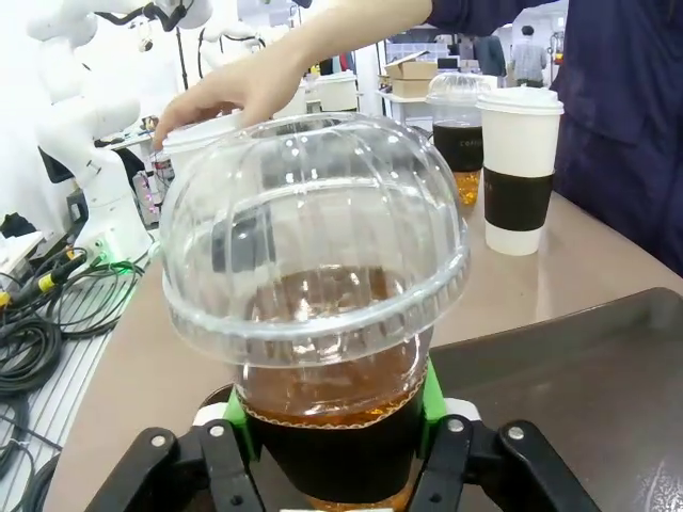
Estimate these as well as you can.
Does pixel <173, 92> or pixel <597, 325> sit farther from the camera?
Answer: pixel <173, 92>
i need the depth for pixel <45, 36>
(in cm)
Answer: about 58.8 centimeters
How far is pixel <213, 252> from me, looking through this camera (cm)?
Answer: about 8.4 centimeters
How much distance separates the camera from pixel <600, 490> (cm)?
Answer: about 15.2 centimeters
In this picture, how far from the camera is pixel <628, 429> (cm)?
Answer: about 18.0 centimeters
